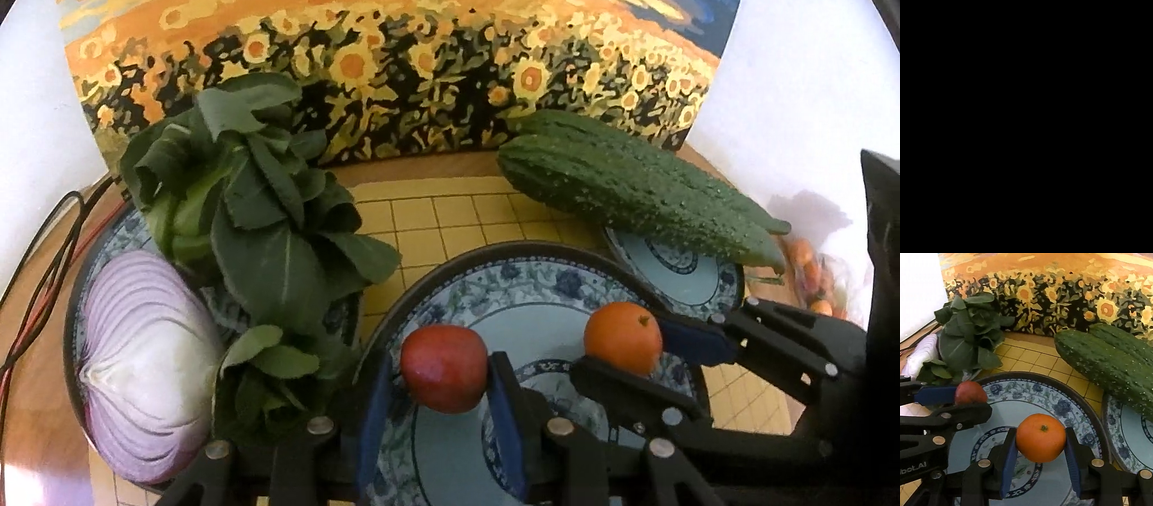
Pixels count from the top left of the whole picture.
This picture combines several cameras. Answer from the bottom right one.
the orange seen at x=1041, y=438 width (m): 0.033
